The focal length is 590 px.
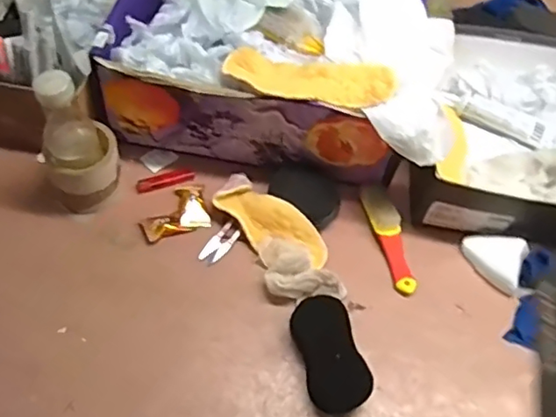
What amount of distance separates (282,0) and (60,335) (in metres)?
0.497

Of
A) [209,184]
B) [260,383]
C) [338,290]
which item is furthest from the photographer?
[209,184]

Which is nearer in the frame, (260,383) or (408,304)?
(260,383)

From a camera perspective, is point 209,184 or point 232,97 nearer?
point 232,97

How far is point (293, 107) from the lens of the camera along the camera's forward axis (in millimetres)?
713

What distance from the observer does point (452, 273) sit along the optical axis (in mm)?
746

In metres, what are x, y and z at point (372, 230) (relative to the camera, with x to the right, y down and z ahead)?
(0.119, 0.030, 0.757)

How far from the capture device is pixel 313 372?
2.093 ft

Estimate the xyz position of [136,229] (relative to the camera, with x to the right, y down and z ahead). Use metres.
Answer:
(-0.181, 0.027, 0.732)

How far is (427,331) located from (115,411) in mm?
369

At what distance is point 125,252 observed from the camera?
714 millimetres

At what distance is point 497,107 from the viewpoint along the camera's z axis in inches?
35.40

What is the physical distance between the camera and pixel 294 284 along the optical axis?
0.679 metres

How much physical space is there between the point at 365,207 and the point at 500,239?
0.171 metres

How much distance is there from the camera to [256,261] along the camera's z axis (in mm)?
715

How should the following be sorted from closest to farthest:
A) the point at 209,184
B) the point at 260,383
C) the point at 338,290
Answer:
the point at 260,383, the point at 338,290, the point at 209,184

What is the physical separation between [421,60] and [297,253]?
0.920 feet

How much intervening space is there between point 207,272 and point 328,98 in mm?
254

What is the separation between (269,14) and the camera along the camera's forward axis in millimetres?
777

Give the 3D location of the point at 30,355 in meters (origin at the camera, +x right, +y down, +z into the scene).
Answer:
(-0.276, 0.164, 0.629)

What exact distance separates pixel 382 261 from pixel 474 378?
17.0 centimetres

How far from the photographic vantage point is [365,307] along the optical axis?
70.3 cm
